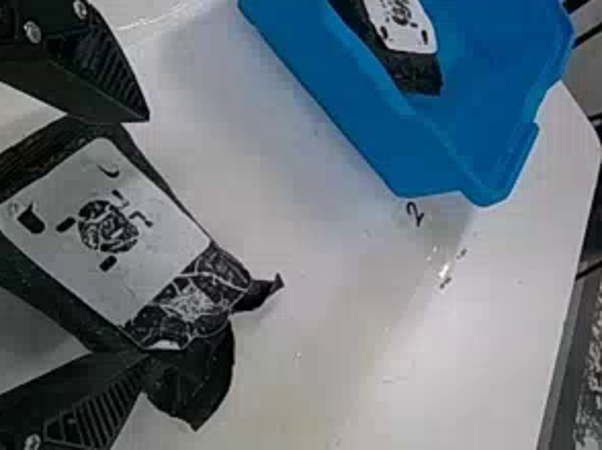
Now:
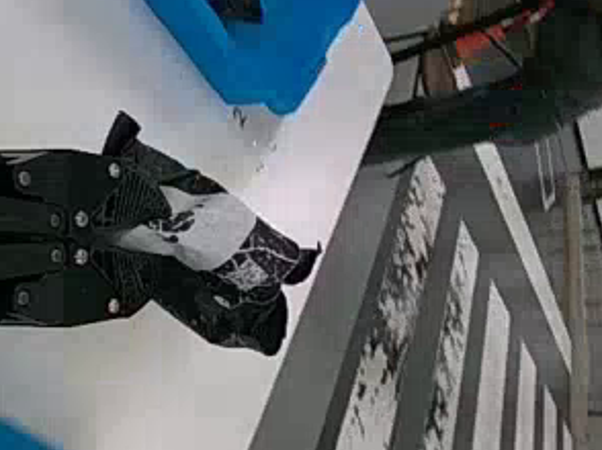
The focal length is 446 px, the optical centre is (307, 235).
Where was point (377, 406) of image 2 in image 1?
out of view
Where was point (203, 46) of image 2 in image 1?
[370, 120]
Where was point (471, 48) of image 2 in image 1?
out of view
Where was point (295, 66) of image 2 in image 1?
[495, 140]
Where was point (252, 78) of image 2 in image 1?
[443, 155]
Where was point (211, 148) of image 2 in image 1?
[380, 257]
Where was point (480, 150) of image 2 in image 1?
out of view
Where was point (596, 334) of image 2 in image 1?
out of view
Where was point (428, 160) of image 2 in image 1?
out of view
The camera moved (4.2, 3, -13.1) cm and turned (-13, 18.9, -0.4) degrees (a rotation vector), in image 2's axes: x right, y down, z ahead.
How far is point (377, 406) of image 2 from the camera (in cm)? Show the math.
Match in image 1: out of view, so can't triangulate
Depth ~ 203.2 cm
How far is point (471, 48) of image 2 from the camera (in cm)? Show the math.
Match in image 1: out of view, so can't triangulate
Depth ~ 382.5 cm
